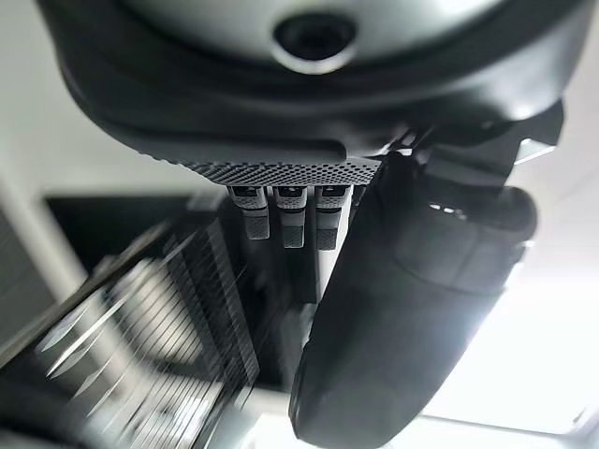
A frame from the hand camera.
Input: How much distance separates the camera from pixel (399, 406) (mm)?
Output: 62mm
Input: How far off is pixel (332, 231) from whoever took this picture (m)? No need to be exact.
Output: 0.18m
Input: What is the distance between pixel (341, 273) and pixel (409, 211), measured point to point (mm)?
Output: 20mm
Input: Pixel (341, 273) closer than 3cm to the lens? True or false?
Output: False
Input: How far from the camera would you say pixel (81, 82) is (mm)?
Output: 49mm
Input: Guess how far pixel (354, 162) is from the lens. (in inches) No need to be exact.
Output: 3in
